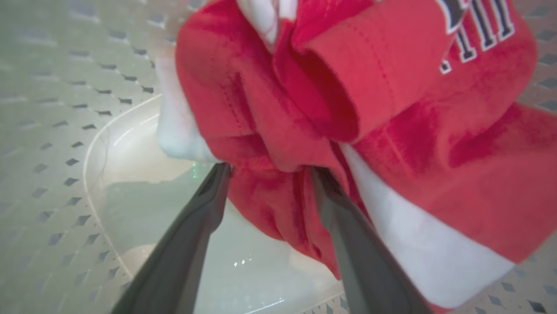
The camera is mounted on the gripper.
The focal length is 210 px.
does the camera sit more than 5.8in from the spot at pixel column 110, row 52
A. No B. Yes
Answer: A.
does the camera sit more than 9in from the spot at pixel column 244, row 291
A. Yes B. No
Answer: B.
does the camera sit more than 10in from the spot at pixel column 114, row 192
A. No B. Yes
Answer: A.
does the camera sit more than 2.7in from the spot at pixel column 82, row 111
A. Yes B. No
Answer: A.
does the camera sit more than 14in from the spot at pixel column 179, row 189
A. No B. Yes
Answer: A.
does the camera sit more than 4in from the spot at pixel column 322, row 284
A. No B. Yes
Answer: B.
